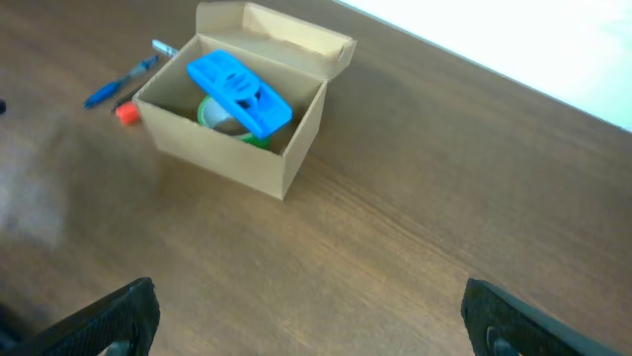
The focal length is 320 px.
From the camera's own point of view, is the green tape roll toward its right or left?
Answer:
left
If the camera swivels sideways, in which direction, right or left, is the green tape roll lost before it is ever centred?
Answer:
right
